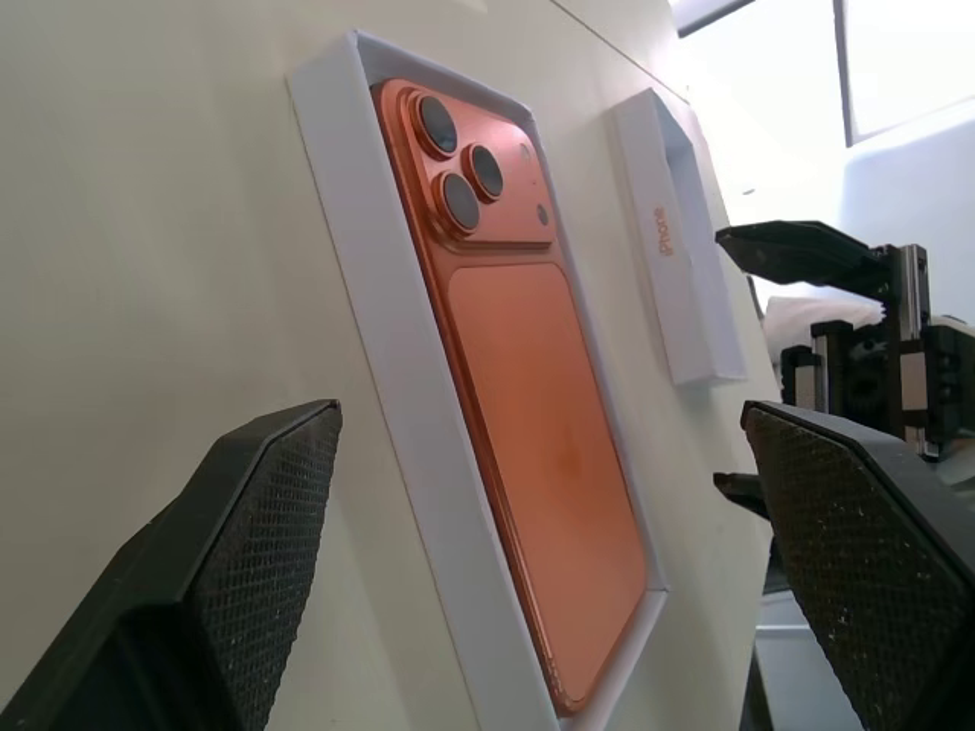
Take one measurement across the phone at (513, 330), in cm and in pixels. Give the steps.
Actual span ≈ 17.3 cm
Endpoints: (447, 97), (607, 658)
Apparent span = √((607 - 447)² + (658 - 97)²) = 583 px
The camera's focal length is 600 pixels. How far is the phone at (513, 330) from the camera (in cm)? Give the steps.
Depth = focal length · actual span / apparent span = 600 · 17.3 / 583 = 17.8 cm
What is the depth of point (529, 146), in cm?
21.8
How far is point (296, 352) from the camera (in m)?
0.130
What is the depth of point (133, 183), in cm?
10.8
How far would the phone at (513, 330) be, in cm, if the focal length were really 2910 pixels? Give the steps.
Depth = focal length · actual span / apparent span = 2910 · 17.3 / 583 = 86.4 cm
